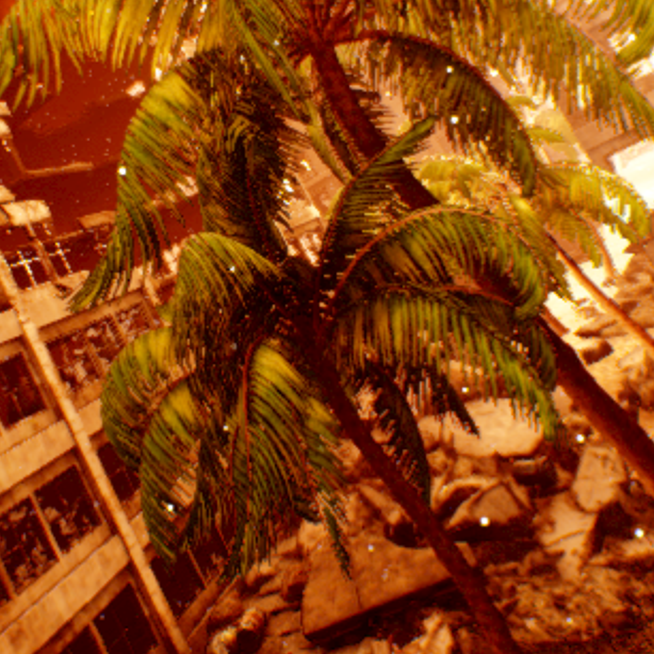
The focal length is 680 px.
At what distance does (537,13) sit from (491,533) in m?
11.8

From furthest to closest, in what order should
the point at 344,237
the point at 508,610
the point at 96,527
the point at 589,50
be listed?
the point at 96,527 > the point at 508,610 > the point at 589,50 > the point at 344,237

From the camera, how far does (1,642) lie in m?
13.6

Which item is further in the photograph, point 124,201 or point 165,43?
point 165,43

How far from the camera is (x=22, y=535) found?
22.9 metres

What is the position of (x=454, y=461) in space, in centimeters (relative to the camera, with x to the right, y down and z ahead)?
(323, 338, 1988)

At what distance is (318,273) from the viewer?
6.49 m

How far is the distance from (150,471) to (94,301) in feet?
5.37

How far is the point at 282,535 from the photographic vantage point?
70.5 ft

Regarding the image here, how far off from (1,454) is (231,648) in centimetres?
665

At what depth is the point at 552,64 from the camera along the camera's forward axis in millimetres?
7415

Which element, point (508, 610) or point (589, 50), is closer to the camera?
point (589, 50)

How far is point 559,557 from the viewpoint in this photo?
1508cm

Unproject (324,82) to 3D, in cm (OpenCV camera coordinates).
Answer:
(-4, -279, 742)

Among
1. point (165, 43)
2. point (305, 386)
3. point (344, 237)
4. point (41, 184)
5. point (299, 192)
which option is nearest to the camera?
point (305, 386)

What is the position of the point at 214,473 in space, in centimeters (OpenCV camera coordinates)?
(-123, 147, 733)

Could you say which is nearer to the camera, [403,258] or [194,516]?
[403,258]

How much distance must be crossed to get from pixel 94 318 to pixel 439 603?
10.9 metres

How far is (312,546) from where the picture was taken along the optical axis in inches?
743

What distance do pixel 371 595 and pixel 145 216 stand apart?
36.4ft

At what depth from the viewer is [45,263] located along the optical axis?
1788 centimetres

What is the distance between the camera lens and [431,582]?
1489 centimetres

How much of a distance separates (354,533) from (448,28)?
13573mm
